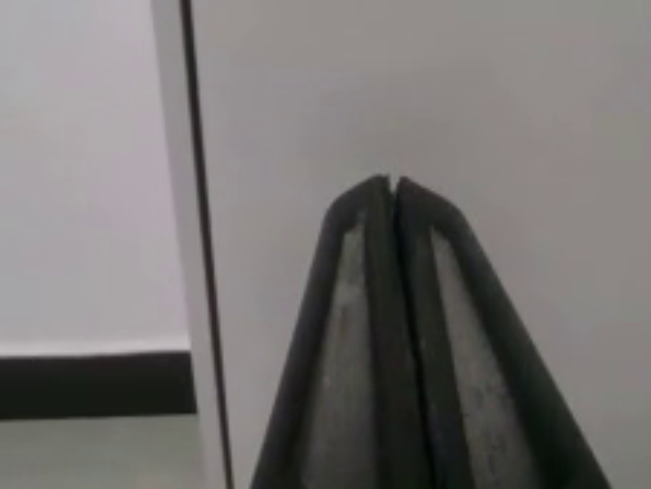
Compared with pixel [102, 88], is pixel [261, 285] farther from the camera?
No.
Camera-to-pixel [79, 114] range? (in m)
0.63
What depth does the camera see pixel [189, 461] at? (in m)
0.77
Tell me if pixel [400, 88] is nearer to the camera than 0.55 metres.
Yes.
